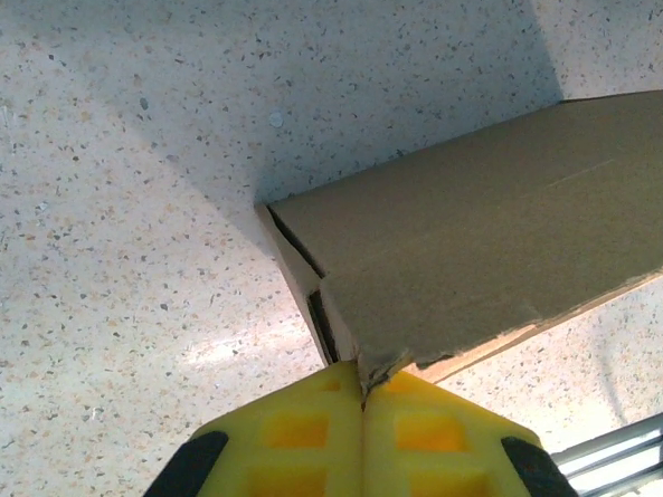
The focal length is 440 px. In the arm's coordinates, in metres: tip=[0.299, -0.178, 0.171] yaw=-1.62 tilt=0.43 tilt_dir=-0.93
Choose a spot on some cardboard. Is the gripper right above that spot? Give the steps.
Cardboard: at (445, 254)
Going straight down, the gripper lands at: (342, 353)
Offset right in the image: about 0.026 m
Offset up in the image: about 0.023 m
Image right, in the arm's axes = (cos(yaw), sin(yaw)) = (cos(-1.62), sin(-1.62)) = (-0.049, -0.999)
Image up, in the arm's axes = (-sin(yaw), cos(yaw)) = (0.999, -0.049)
Move = offset right * image right + offset up * image up = 0.026 * (-0.049, -0.999) + 0.023 * (0.999, -0.049) = (0.022, -0.027) m
Target = tip + move = (0.299, -0.178) + (0.022, -0.027) = (0.321, -0.205) m
Distance to move = sqrt(0.022^2 + (-0.027)^2) = 0.035 m
Lined up (within 0.02 m)? 0.035 >= 0.02, so no
